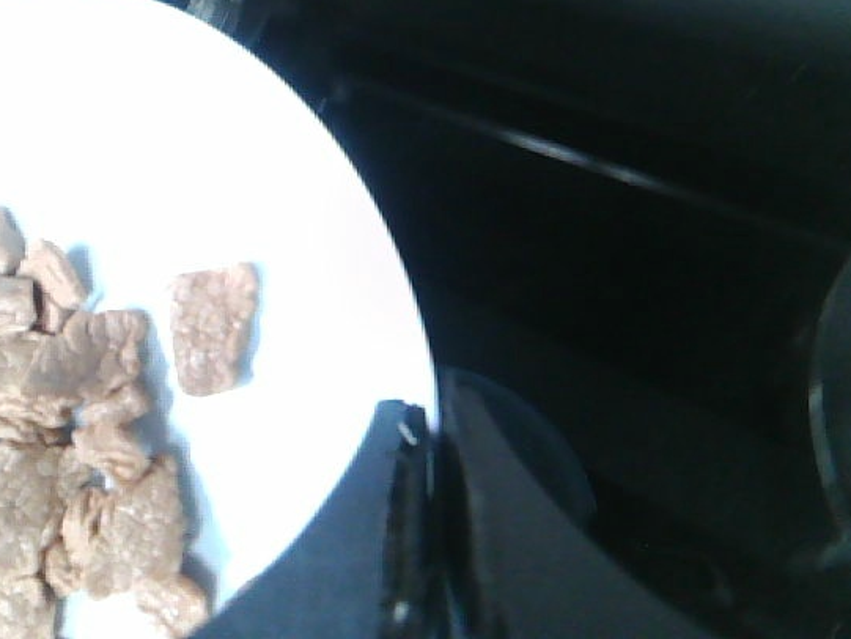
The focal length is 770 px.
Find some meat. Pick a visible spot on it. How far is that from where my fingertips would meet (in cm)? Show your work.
Where the fingertips would meet: pixel (436, 455), depth ~ 11.7 cm
Meat: pixel (213, 304), depth ~ 14.0 cm
Forward = object depth - fingertip depth = 14.0 - 11.7 = 2.3 cm
Right of the fingertips ~ -4.0 cm
Down from the fingertips ~ -2.1 cm
Straight-line distance = sqrt(forward**2 + right**2 + down**2) = sqrt(2.3**2 + (-4.0)**2 + (-2.1)**2) = 5.1 cm
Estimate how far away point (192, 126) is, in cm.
13.8
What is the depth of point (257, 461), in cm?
13.9
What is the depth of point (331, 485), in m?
0.130
